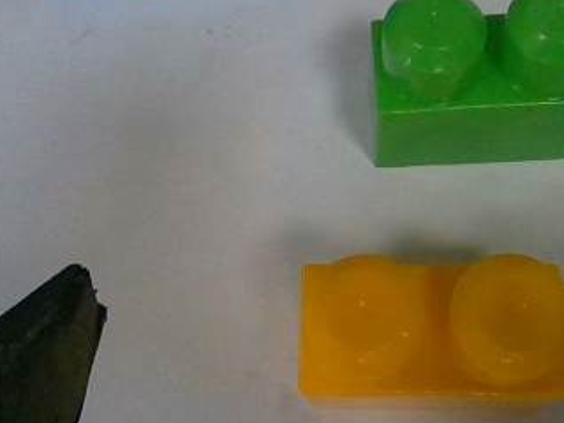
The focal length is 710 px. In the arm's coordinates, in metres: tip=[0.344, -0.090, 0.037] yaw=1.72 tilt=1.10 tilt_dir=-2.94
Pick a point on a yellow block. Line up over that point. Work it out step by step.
Yellow block: at (439, 330)
Where the gripper would land: (375, 406)
Error right in the image ≈ 0.014 m
Error up in the image ≈ 0.014 m
Image right, in the arm's axes = (cos(yaw), sin(yaw)) = (cos(1.72), sin(1.72)) = (-0.149, 0.989)
Image up, in the arm's axes = (-sin(yaw), cos(yaw)) = (-0.989, -0.149)
Move = error right * image right + error up * image up = 0.014 * (-0.149, 0.989) + 0.014 * (-0.989, -0.149) = (-0.016, 0.012) m
New position = tip + move = (0.344, -0.090) + (-0.016, 0.012) = (0.328, -0.078) m
Distance to move = sqrt((-0.016)^2 + 0.012^2) = 0.02000 m
Lined up before moving (within 0.02 m)? 0.02000 >= 0.02, so no
